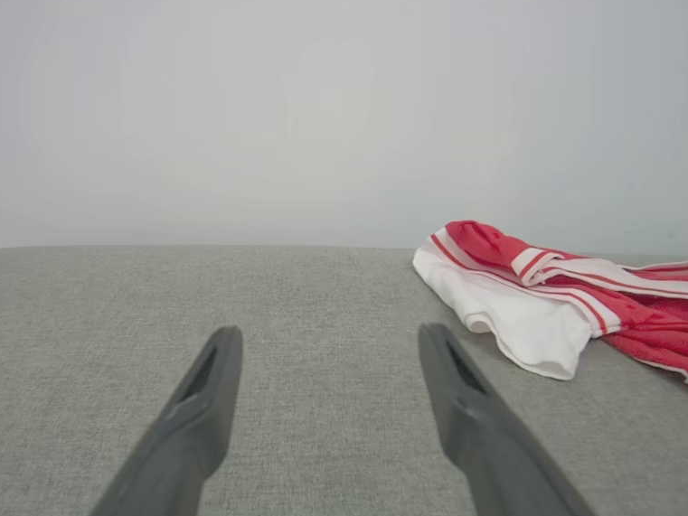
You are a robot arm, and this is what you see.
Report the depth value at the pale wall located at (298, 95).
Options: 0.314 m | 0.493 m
0.493 m
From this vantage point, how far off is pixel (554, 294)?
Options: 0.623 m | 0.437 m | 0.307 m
0.307 m
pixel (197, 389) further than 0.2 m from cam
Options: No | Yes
No
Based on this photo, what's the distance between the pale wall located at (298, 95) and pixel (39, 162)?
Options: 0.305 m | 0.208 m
0.305 m
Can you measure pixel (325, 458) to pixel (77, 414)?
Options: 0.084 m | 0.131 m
0.131 m
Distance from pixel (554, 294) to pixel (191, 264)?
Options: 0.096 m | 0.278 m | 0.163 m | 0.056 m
0.278 m
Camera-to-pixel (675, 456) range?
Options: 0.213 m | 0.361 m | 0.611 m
0.213 m
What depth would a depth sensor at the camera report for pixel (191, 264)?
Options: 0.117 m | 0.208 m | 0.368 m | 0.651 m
0.368 m
